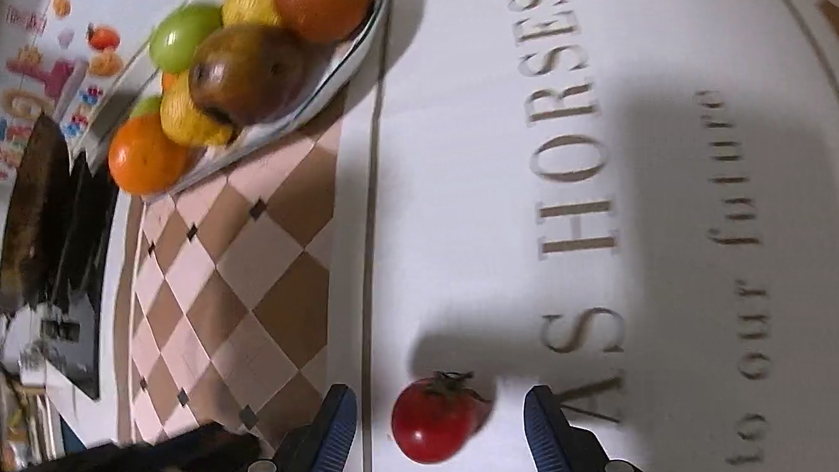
Let me know whether the brighter red tomato exceeds 20 millimetres in width.
(A) No (B) Yes
(B)
Where along the depth axis is the brighter red tomato, counting from the camera?
(A) 61 millimetres (B) 85 millimetres (C) 119 millimetres (D) 167 millimetres
(C)
